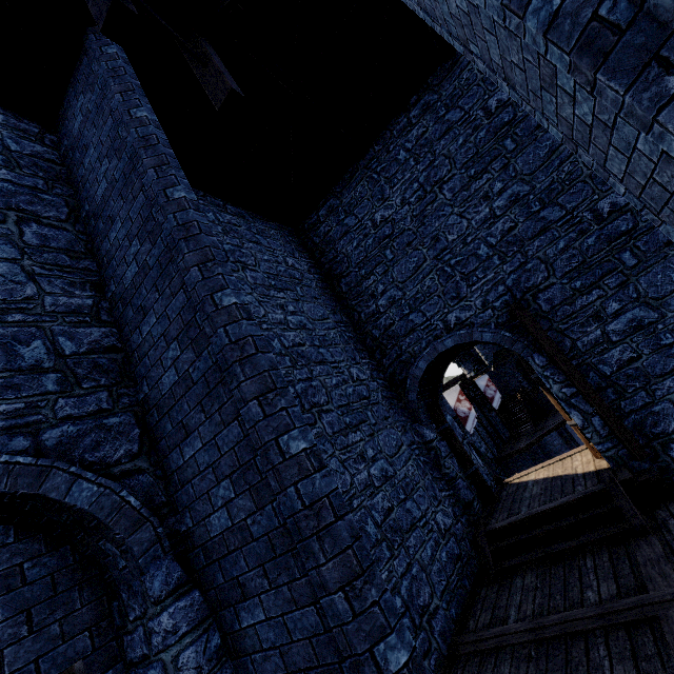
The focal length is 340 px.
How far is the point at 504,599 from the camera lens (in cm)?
533

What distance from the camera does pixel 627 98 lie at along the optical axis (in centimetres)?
164

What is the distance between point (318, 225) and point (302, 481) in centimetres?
900

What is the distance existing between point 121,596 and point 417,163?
967cm

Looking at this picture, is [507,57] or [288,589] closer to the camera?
[288,589]

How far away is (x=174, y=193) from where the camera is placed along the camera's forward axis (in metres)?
3.71

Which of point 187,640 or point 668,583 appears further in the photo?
point 668,583

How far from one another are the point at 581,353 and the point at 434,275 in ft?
11.4

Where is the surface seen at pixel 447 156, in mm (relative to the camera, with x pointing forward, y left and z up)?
(8211, -2681, 4401)

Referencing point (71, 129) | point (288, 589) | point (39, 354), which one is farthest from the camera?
point (71, 129)

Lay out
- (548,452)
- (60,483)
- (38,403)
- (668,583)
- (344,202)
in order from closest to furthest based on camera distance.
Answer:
(60,483) < (38,403) < (668,583) < (344,202) < (548,452)

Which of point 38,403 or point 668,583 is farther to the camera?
point 668,583

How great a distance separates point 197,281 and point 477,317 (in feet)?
21.0

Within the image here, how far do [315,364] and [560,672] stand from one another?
5.32 metres

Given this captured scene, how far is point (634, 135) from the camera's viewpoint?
2.17 m

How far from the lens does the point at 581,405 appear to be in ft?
21.2

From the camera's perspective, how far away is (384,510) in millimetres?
5758

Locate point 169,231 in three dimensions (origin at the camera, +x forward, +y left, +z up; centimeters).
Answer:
(358, 178, 112)

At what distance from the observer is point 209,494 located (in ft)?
10.3

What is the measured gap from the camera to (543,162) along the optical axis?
7.08 m

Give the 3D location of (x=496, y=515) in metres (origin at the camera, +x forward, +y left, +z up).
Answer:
(7.28, -3.45, -3.85)

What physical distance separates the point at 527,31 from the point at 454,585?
731 cm

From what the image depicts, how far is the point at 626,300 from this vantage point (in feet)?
20.7
